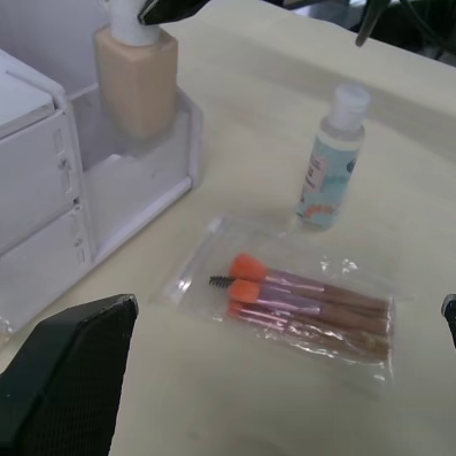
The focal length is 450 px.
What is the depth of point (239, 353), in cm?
27.5
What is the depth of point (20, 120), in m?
0.194
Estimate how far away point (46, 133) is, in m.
0.208
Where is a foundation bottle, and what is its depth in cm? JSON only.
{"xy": [133, 79], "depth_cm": 26.6}
